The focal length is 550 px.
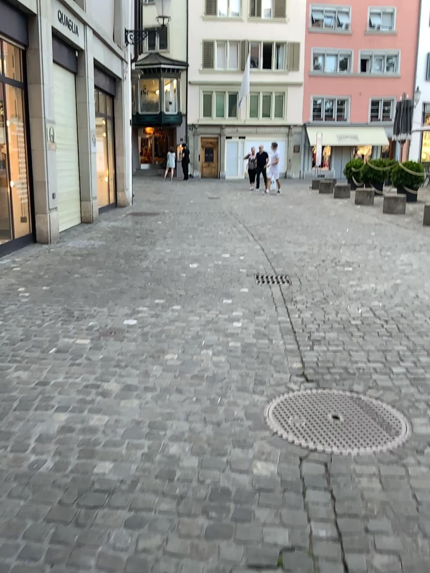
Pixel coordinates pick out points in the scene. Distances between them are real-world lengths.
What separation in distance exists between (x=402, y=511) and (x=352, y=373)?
140cm

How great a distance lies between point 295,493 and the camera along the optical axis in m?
2.22

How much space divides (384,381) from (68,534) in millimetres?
2093

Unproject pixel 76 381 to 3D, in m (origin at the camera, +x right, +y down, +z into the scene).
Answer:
(-0.80, 0.55, 3.21)

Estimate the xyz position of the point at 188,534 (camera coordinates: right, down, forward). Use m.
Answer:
(-0.09, 0.86, 1.95)

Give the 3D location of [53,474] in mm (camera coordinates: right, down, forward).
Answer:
(-656, 764, 2264)

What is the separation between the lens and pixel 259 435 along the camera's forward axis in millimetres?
2672

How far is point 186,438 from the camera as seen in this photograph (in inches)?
103

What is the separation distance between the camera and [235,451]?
8.25 feet

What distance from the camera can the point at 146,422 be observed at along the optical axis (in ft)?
9.02

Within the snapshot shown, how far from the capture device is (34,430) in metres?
2.62

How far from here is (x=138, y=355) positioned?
3.68 m

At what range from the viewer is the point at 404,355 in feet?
12.4

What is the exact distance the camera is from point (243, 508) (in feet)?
6.91

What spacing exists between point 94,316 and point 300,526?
2.81 m

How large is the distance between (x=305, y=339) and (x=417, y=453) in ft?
5.38
